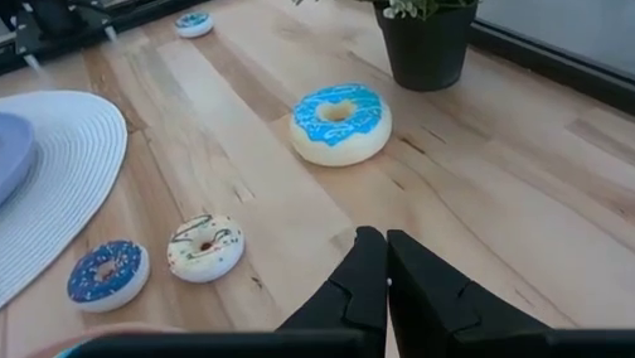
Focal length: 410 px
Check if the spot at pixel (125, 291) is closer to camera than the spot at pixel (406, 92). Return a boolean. True
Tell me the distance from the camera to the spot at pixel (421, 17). Around 11.3 inches
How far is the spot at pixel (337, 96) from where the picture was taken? Around 13.1 inches
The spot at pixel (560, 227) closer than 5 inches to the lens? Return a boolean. False
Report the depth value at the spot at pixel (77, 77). Around 20.7 inches
